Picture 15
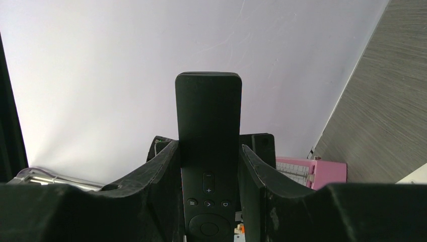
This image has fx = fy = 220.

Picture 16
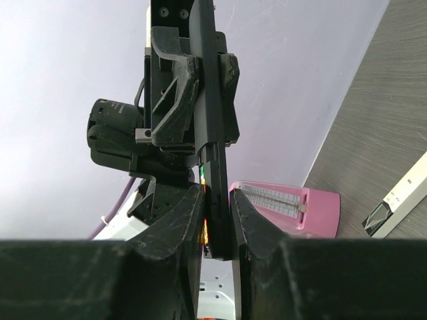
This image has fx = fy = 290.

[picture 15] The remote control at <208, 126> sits 13 cm from the camera.
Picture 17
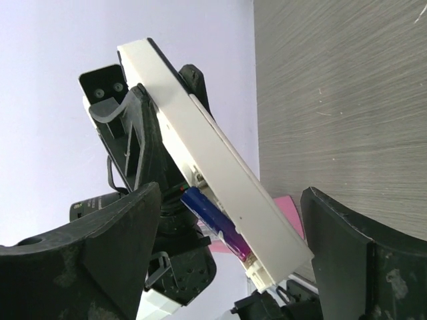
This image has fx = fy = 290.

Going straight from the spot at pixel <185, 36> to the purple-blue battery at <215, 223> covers 70 cm.
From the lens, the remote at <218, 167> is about 13 cm away.
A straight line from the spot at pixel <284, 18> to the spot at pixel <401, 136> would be 37 cm long.
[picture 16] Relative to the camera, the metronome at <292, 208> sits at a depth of 53 cm.
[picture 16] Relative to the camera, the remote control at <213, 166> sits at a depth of 14 cm.
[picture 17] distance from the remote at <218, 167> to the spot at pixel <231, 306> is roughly 73 cm
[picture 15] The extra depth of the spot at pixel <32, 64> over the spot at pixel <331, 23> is 9 cm.
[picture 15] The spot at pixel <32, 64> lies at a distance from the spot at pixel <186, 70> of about 46 cm.
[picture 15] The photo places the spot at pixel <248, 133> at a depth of 69 cm.
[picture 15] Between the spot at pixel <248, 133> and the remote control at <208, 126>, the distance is 57 cm.
